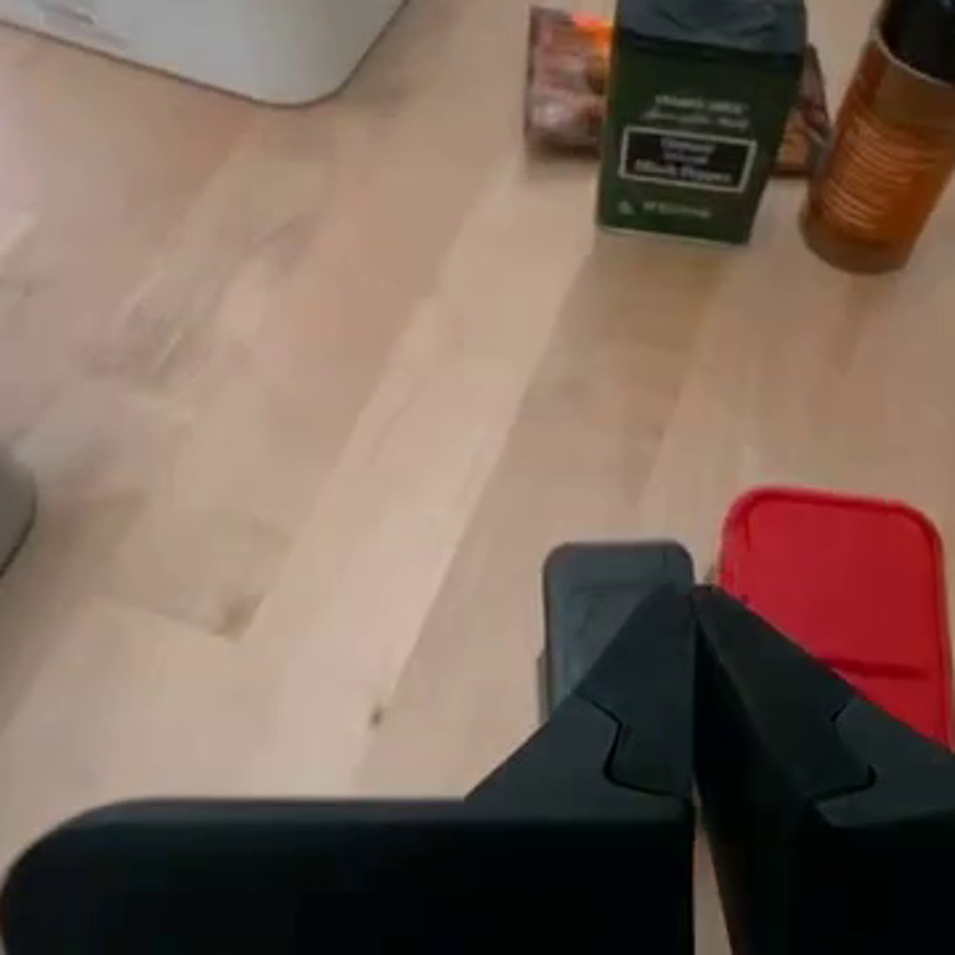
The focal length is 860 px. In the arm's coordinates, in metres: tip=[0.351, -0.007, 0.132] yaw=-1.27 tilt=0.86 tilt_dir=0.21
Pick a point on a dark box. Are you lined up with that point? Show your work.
Dark box: pixel (614, 590)
Where the gripper would land if lowered vertically: (584, 804)
Offset right in the picture ≈ -0.002 m
Offset up in the picture ≈ 0.029 m
Picture right, in the arm's axes = (cos(yaw), sin(yaw)) = (cos(-1.27), sin(-1.27)) = (0.296, -0.955)
Picture up, in the arm's axes = (-sin(yaw), cos(yaw)) = (0.955, 0.296)
Move = offset right · picture right + offset up · picture up = -0.002 · (0.296, -0.955) + 0.029 · (0.955, 0.296) = (0.027, 0.010) m
New position = tip + move = (0.351, -0.007) + (0.027, 0.010) = (0.378, 0.003) m
Distance to move = √(0.027² + 0.010²) = 0.029 m
Lined up (within 0.02 m)? 0.029 ≥ 0.02, so no
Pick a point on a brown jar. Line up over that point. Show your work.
Brown jar: pixel (903, 133)
Where the gripper would land if lowered vertically: (584, 804)
Offset right in the picture ≈ 0.091 m
Offset up in the picture ≈ 0.186 m
Picture right, in the arm's axes = (cos(yaw), sin(yaw)) = (cos(-1.27), sin(-1.27)) = (0.296, -0.955)
Picture up, in the arm's axes = (-sin(yaw), cos(yaw)) = (0.955, 0.296)
Move = offset right · picture right + offset up · picture up = 0.091 · (0.296, -0.955) + 0.186 · (0.955, 0.296) = (0.205, -0.032) m
New position = tip + move = (0.351, -0.007) + (0.205, -0.032) = (0.556, -0.039) m
Distance to move = √(0.205² + (-0.032)²) = 0.207 m
Lined up to begin with (within 0.02 m)? 0.207 ≥ 0.02, so no
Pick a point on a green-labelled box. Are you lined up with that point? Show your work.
Green-labelled box: pixel (680, 120)
Where the gripper would land if lowered vertically: (584, 804)
Offset right in the picture ≈ 0.023 m
Offset up in the picture ≈ 0.196 m
Picture right, in the arm's axes = (cos(yaw), sin(yaw)) = (cos(-1.27), sin(-1.27)) = (0.296, -0.955)
Picture up, in the arm's axes = (-sin(yaw), cos(yaw)) = (0.955, 0.296)
Move = offset right · picture right + offset up · picture up = 0.023 · (0.296, -0.955) + 0.196 · (0.955, 0.296) = (0.194, 0.036) m
New position = tip + move = (0.351, -0.007) + (0.194, 0.036) = (0.545, 0.029) m
Distance to move = √(0.194² + 0.036²) = 0.197 m
Lined up (within 0.02 m)? 0.197 ≥ 0.02, so no
